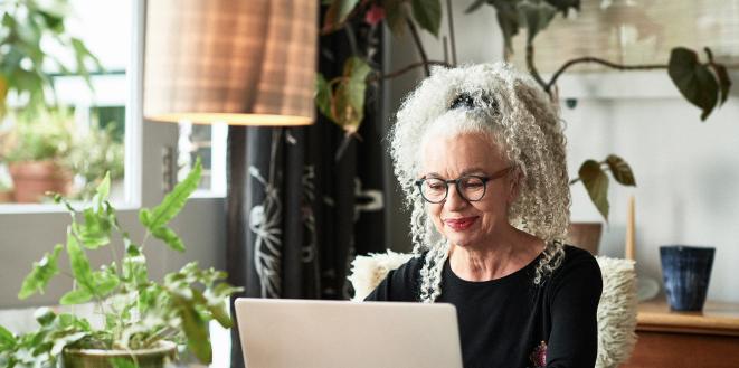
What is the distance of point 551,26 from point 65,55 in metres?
1.64

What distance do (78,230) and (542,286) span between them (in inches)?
31.5

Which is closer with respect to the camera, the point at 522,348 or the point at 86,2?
the point at 522,348

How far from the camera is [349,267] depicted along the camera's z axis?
10.6 ft

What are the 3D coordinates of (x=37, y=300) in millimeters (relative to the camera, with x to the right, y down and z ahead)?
(-755, 264, 2367)

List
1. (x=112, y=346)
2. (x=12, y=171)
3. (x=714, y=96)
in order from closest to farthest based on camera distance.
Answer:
(x=112, y=346) → (x=12, y=171) → (x=714, y=96)

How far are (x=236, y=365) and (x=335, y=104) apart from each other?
0.77 metres

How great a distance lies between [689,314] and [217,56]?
1754 millimetres

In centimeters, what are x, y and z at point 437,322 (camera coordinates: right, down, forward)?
(9, 18, 134)

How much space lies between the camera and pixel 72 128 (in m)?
2.41

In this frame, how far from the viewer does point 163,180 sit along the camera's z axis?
273 cm

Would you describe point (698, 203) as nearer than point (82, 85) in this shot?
No

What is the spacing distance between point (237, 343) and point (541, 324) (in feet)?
4.25

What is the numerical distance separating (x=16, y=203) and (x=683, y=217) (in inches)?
77.4

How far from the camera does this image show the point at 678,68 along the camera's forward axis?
9.61ft

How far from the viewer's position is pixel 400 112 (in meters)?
1.98

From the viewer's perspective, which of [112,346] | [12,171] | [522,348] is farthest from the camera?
[12,171]

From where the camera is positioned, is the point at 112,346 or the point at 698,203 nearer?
the point at 112,346

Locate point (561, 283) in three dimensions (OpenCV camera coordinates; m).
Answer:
(0.33, 0.17, 1.77)

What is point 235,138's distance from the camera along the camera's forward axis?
2.94 metres

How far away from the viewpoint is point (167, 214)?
57.5 inches

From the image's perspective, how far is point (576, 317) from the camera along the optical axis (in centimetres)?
170

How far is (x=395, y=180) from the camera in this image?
363cm
